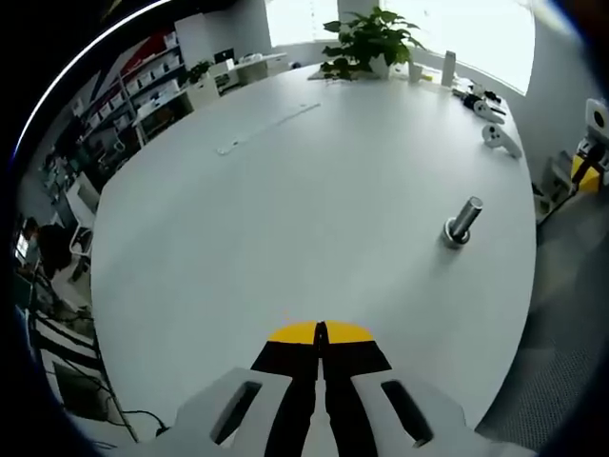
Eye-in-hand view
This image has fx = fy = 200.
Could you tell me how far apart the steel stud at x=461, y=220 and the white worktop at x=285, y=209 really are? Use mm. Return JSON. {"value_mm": 216}
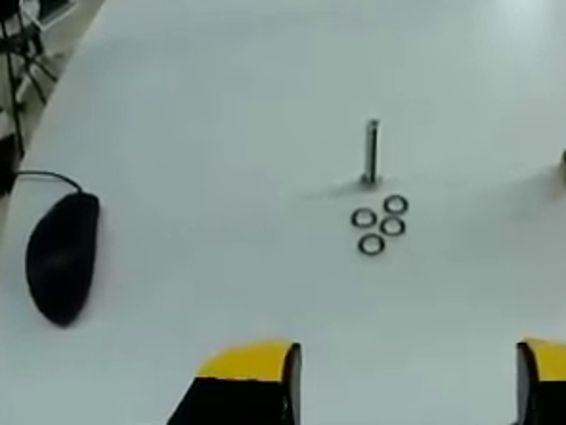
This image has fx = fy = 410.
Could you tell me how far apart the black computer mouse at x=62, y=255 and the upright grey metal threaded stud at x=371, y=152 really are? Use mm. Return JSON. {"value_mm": 255}
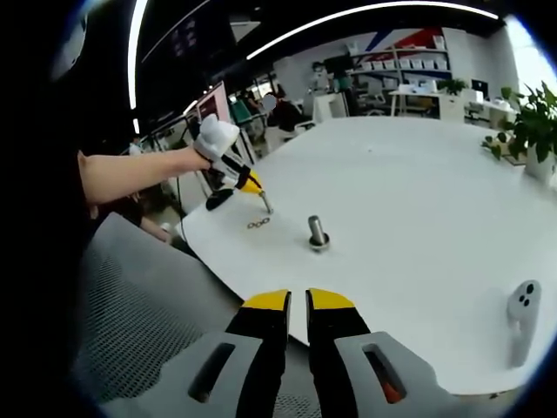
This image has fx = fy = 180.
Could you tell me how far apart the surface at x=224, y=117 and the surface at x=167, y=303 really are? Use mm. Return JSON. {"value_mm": 815}
